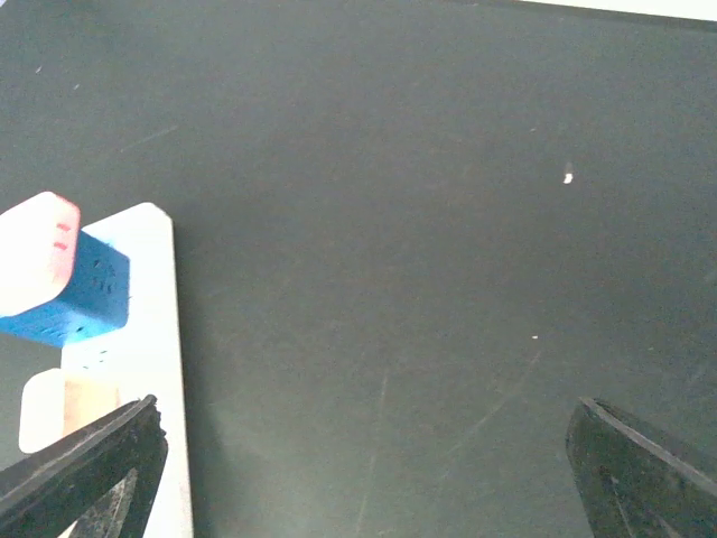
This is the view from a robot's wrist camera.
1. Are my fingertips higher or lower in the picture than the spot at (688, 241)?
lower
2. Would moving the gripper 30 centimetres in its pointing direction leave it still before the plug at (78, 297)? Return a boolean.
false
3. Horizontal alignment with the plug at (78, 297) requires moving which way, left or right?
left
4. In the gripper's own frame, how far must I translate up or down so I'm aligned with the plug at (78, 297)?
down by 6.2 centimetres
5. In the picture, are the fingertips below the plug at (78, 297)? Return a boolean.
true
